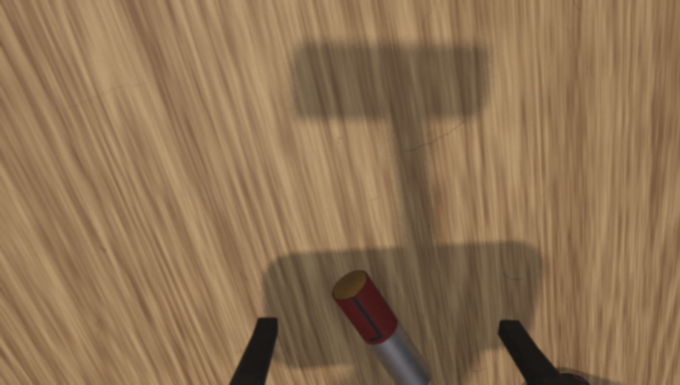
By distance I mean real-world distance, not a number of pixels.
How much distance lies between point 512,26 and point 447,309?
131mm

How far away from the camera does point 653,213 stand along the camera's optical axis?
0.205m

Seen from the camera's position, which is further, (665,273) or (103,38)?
(665,273)

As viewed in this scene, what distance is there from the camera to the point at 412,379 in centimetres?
18.7

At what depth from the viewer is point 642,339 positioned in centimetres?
23.2

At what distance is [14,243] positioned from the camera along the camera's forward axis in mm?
154

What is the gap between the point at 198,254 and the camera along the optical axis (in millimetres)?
169

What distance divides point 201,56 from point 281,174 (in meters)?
0.053

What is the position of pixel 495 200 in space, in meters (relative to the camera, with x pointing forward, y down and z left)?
(0.186, 0.004, -0.072)

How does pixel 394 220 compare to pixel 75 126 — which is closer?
pixel 75 126

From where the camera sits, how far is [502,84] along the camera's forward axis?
6.64 inches

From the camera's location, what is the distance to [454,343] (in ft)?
0.684

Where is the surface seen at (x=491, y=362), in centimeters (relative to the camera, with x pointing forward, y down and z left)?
(21.7, 9.2, -8.2)

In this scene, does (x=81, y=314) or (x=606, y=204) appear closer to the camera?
(x=81, y=314)

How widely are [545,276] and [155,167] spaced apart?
0.190 meters

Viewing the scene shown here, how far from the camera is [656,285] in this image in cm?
22.1

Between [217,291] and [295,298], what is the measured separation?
3.4 cm
